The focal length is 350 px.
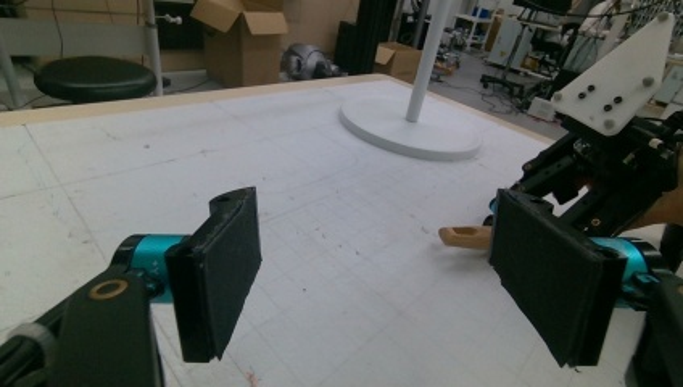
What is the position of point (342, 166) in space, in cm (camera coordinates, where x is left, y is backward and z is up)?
(-0.1, -38.1, 2.9)

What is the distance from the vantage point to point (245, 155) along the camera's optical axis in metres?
0.37

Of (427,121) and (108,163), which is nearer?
(108,163)

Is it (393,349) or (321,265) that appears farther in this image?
(321,265)

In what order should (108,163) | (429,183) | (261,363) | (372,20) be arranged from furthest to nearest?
(372,20), (429,183), (108,163), (261,363)

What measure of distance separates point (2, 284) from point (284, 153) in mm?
247

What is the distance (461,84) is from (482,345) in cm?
365.1

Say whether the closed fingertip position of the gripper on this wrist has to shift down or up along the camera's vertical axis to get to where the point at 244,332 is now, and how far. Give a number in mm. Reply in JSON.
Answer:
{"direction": "down", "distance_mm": 72}

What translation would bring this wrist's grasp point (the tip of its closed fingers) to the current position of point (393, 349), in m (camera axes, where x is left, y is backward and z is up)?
(-0.021, -0.092, -0.084)

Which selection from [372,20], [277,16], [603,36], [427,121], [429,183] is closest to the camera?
[429,183]

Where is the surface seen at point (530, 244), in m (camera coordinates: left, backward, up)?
(-0.046, -0.085, -0.012)

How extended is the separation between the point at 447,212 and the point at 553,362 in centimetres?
15.4

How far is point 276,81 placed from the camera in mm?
2367

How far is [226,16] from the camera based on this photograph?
6.744 ft

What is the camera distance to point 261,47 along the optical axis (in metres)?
2.17

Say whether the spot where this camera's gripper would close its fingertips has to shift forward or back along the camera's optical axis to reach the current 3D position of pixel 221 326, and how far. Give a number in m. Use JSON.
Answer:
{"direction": "back", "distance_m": 0.039}

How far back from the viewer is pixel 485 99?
319.7 cm

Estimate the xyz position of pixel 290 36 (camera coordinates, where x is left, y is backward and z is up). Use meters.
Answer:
(0.420, -2.875, 1.295)

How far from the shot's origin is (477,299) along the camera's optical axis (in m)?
0.25

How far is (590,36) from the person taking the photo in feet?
10.22

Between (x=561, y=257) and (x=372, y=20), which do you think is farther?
(x=372, y=20)

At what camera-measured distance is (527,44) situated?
3.56 metres

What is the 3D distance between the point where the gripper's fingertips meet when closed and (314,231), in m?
0.17

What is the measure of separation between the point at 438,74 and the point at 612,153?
3663 mm

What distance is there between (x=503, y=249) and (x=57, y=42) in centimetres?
216.7

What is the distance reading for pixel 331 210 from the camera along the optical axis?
1.022ft

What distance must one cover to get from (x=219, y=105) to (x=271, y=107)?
0.07m
